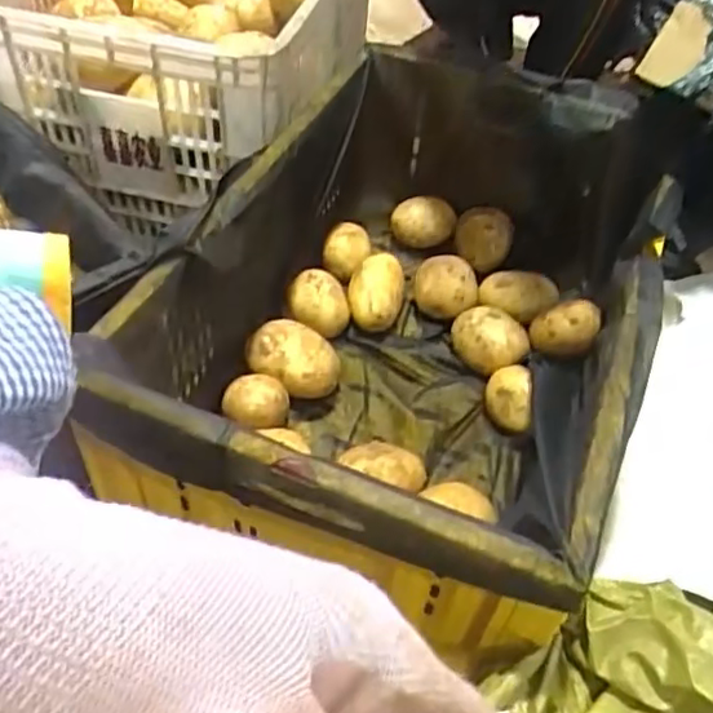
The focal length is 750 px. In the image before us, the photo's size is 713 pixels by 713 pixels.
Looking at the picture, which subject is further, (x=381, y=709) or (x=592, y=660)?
(x=592, y=660)

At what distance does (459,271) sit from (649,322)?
295 millimetres

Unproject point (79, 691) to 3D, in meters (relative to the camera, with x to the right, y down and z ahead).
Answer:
(-0.035, 0.042, 0.094)

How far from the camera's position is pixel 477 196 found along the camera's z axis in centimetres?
98.0

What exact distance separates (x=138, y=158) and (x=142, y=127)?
44mm

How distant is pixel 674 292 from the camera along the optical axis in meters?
0.825

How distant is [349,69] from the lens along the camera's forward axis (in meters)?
0.925

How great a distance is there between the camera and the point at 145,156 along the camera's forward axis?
33.59 inches

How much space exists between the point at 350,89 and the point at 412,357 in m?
0.322

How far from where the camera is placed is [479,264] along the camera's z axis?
954 millimetres

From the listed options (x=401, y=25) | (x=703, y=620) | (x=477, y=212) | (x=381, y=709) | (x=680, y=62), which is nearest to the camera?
(x=381, y=709)

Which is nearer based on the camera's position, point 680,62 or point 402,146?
point 680,62

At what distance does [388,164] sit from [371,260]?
0.165m

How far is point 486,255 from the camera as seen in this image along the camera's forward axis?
3.111 ft

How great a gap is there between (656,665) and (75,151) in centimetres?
76.8

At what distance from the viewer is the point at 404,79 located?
0.936 meters

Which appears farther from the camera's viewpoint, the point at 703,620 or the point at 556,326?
the point at 556,326

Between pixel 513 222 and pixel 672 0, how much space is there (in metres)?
0.305

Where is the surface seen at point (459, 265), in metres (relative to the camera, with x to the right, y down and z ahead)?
(0.122, -0.108, 0.888)

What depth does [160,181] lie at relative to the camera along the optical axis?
87.3cm

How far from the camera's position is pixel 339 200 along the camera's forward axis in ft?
3.293

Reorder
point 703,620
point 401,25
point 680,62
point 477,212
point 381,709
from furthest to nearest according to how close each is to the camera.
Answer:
1. point 401,25
2. point 477,212
3. point 680,62
4. point 703,620
5. point 381,709

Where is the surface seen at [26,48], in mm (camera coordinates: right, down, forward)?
(-343, -320, 779)
